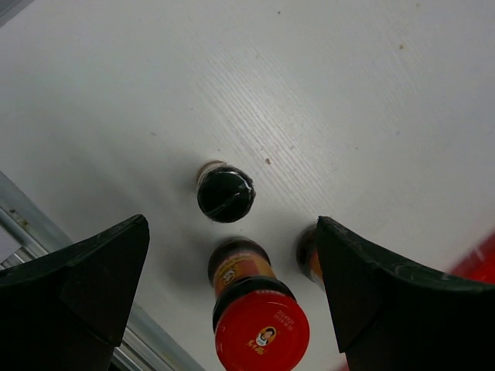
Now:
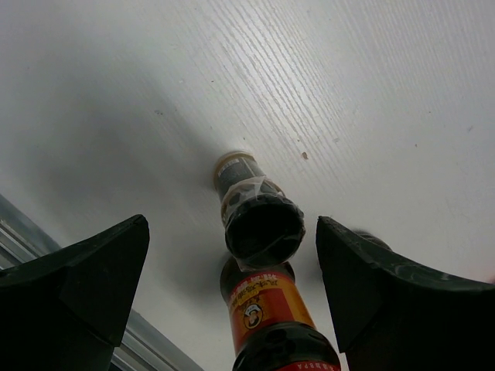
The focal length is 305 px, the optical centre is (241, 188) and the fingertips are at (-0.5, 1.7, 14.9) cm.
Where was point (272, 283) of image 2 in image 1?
[246, 257]
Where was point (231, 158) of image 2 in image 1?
[209, 164]
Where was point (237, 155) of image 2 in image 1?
[213, 163]
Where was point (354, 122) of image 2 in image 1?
[303, 132]
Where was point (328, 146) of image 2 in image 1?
[285, 152]
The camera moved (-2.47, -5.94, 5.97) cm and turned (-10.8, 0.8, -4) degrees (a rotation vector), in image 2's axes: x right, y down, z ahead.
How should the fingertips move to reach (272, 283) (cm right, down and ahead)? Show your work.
In image 1: (246, 257)
Lens distortion: small
Without the rotation = (246, 257) rotated by (10.8, -0.8, 4) degrees = (239, 198)
Disparity in y = 198 - 283 = -85 px
Pixels from centre = 198 - 188 = 10 px
Depth = (focal length × move down - pixels from centre × move ahead) / disparity = (305 × (-5.94) - 10 × 5.97) / (-85) = (-1811.7 - 59.7) / (-85) = -1871.4 / (-85) = 22.0 cm
Right of the camera = (x - centre x) × depth / focal length = (272 - 241) × 22.0 / 305 = 2.2 cm
Down from the camera = (y - centre y) × depth / focal length = (283 - 188) × 22.0 / 305 = 6.9 cm
From the fingertips = (right, down, depth) - fingertips = (2.2, 6.9, 22.0) - (-0.5, 1.7, 14.9) = (2.7, 5.2, 7.1) cm
Between the fingers? no
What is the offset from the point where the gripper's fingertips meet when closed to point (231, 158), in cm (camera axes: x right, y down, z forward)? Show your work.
In image 1: (209, 164)
Lens distortion: small
Without the rotation = (209, 164) rotated by (10.8, -0.8, 4) degrees = (207, 102)
Disparity in y = 102 - 158 = -56 px
Pixels from centre = 102 - 188 = -86 px
Depth = (focal length × move down - pixels from centre × move ahead) / disparity = (305 × (-5.94) - (-86) × 5.97) / (-56) = (-1811.7 - (-513.42)) / (-56) = -1298.28 / (-56) = 23.2 cm
Right of the camera = (x - centre x) × depth / focal length = (231 - 241) × 23.2 / 305 = -0.8 cm
Down from the camera = (y - centre y) × depth / focal length = (158 - 188) × 23.2 / 305 = -2.3 cm
From the fingertips = (right, down, depth) - fingertips = (-0.8, -2.3, 23.2) - (-0.5, 1.7, 14.9) = (-0.3, -4.0, 8.3) cm
Between the fingers? no
